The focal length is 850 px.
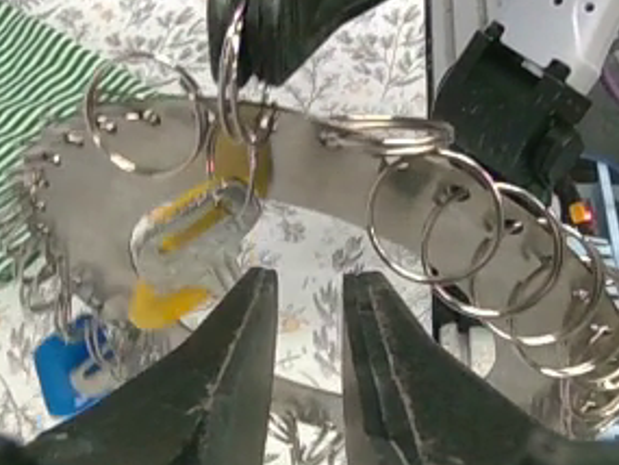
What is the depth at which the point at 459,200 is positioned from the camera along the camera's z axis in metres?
0.133

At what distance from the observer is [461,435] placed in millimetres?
78

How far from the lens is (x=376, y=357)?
0.101 metres

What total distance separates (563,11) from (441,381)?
427 millimetres

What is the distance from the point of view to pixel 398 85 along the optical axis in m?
0.695

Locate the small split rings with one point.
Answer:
(461, 237)

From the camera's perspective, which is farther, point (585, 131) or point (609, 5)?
point (585, 131)

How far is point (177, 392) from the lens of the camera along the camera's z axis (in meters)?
0.090

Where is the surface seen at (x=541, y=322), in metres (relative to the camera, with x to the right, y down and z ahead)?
(0.039, 0.015, 0.143)

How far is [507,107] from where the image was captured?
49.0 centimetres

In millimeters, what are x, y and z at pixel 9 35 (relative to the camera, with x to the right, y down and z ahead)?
(-260, -170, 725)

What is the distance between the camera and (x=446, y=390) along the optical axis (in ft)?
0.298

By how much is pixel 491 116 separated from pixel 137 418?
441 millimetres

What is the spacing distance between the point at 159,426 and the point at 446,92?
0.458 meters

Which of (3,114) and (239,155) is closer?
(239,155)

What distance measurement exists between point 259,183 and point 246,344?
0.039m

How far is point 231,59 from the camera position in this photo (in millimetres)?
127

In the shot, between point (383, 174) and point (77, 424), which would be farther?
point (383, 174)
